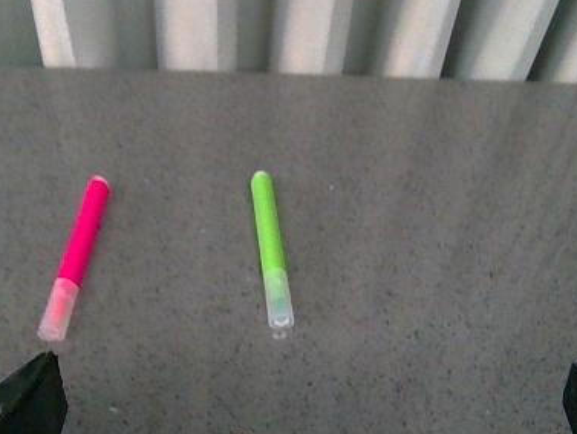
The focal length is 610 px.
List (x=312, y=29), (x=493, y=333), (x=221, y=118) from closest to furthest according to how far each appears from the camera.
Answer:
(x=493, y=333)
(x=221, y=118)
(x=312, y=29)

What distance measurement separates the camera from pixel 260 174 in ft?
1.494

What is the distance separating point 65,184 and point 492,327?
314mm

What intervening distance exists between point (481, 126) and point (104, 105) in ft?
1.109

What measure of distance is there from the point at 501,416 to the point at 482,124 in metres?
0.306

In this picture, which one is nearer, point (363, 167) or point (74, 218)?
point (74, 218)

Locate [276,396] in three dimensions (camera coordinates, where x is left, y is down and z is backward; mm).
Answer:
(7, 98, -332)

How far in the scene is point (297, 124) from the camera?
535 millimetres

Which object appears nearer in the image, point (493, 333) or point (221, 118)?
point (493, 333)

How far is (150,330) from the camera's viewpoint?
1.165 ft

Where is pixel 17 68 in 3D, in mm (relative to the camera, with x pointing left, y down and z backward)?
(255, -140, -563)

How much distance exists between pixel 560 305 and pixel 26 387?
38.8cm

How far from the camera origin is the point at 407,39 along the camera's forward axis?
1.948 ft

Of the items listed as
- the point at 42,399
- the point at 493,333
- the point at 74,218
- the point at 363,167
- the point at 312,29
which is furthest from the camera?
the point at 312,29

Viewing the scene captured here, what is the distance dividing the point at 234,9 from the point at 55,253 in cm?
29.3

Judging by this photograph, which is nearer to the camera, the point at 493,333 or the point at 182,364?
the point at 182,364

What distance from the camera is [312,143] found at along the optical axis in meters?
0.516

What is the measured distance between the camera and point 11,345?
33.8 cm

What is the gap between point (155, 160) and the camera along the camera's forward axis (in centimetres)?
47.7

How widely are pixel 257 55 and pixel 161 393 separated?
395 mm

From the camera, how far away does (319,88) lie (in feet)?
1.924

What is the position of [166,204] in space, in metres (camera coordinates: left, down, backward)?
(0.089, -0.009, -0.438)

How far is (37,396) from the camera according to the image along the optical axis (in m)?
0.087
